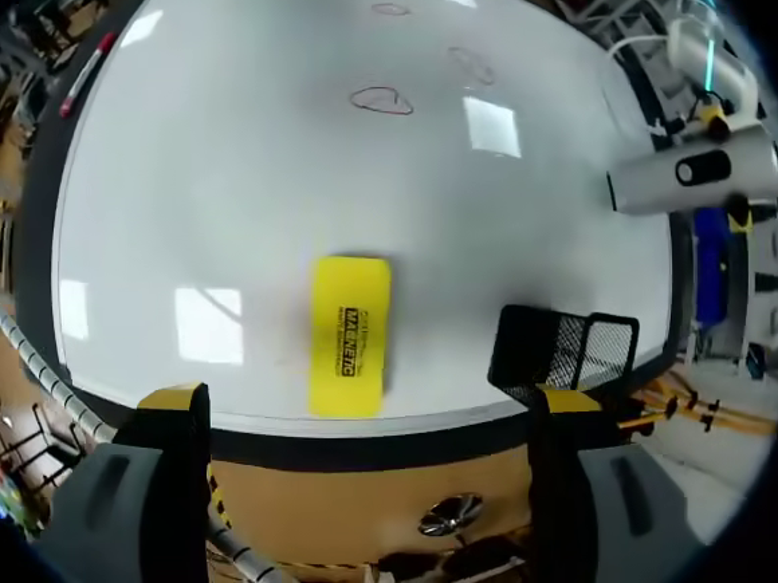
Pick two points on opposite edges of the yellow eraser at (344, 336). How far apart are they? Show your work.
True span ≈ 4.6 cm
Edge pixels: (312, 335), (385, 339)
Apparent span = √((385 − 312)² + (339 − 335)²) = 73 px
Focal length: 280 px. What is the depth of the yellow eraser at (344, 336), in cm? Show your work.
Distance = focal length × true span ÷ apparent span = 280 × 4.6 ÷ 73 = 17.6 cm
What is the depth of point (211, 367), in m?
0.18
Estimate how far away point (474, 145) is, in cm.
22.0
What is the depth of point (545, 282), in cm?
22.7
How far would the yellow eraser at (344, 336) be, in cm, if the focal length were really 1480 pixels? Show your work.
Distance = focal length × true span ÷ apparent span = 1480 × 4.6 ÷ 73 = 93.3 cm
